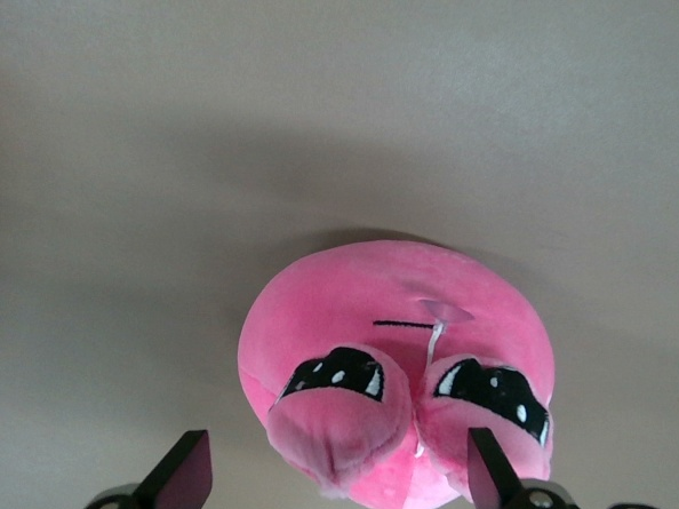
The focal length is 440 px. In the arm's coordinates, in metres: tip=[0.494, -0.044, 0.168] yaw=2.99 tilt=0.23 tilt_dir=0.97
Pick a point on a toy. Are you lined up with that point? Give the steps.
Toy: pixel (394, 383)
Going straight down, the gripper lands at: (339, 437)
Offset right in the image ≈ 0.019 m
Offset up in the image ≈ 0.009 m
Image right, in the arm's axes = (cos(yaw), sin(yaw)) = (cos(2.99), sin(2.99)) = (-0.989, 0.151)
Image up, in the arm's axes = (-sin(yaw), cos(yaw)) = (-0.151, -0.989)
Move = offset right × image right + offset up × image up = 0.019 × (-0.989, 0.151) + 0.009 × (-0.151, -0.989) = (-0.020, -0.006) m
Goal = tip + move = (0.494, -0.044) + (-0.020, -0.006) = (0.474, -0.050) m
Distance to move = √((-0.020)² + (-0.006)²) = 0.021 m
Lined up (within 0.02 m)? 0.021 ≥ 0.02, so no
